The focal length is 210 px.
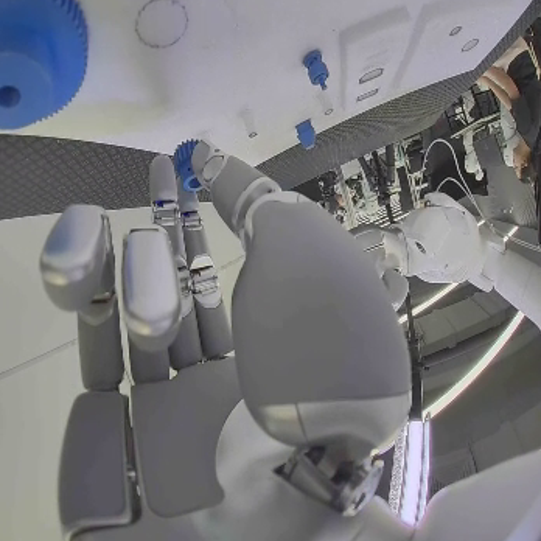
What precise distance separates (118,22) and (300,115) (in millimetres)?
188

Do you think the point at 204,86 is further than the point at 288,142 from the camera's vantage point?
No

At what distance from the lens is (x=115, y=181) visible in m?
0.172

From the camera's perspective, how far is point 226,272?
128.9cm

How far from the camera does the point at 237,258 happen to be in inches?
52.85

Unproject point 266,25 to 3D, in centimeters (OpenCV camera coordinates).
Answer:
(0.2, -9.9, 7.8)

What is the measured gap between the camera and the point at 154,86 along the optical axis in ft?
0.283

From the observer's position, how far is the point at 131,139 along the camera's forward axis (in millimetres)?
121

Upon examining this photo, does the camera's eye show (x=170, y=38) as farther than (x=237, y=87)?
No

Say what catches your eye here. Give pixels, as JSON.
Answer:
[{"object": "small blue gear", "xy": [188, 156]}, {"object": "bigger blue gear", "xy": [14, 45]}]

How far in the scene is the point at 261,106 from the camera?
15.7 cm

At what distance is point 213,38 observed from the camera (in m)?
0.074

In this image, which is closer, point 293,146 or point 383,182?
point 293,146

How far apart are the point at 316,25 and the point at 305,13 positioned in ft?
0.045

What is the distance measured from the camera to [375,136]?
1.307 feet

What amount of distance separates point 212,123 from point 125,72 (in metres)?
0.090

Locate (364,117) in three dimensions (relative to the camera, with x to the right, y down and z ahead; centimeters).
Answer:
(14.8, -17.7, 26.9)

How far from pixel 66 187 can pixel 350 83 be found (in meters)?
0.274
